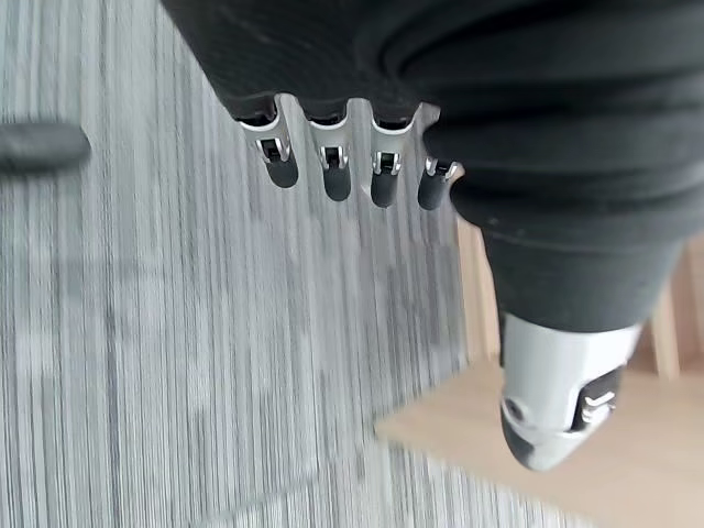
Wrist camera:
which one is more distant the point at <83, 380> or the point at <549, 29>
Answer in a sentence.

Given the point at <83, 380> and the point at <549, 29>, the farther one from the lens is the point at <83, 380>.

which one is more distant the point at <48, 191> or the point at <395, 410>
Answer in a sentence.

Given the point at <48, 191> and the point at <395, 410>, the farther one from the lens is the point at <395, 410>.

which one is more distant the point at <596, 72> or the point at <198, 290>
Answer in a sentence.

Given the point at <596, 72> and the point at <198, 290>, the farther one from the lens is the point at <198, 290>.

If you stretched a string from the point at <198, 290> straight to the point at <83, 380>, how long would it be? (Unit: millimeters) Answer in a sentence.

Measured in 3D, the distance from the point at <198, 290> to the point at <83, 380> is 191 millimeters.

